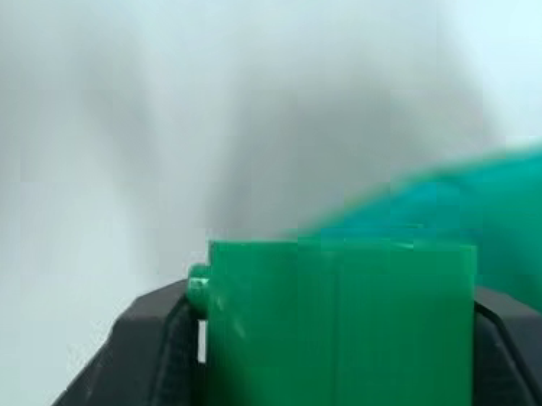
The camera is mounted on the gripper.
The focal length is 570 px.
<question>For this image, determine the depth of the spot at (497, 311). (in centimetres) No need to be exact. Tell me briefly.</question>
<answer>Looks like 8 centimeters.</answer>
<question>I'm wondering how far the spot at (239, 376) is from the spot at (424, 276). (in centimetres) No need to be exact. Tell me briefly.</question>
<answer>That's roughly 3 centimeters.</answer>
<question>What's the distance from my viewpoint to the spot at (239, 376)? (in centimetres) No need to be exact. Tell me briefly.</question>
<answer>8 centimeters, roughly.</answer>
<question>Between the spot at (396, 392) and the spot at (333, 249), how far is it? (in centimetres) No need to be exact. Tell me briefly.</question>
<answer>They're about 2 centimeters apart.</answer>
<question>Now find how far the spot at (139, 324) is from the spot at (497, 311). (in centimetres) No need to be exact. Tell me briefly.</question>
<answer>Just about 5 centimeters.</answer>
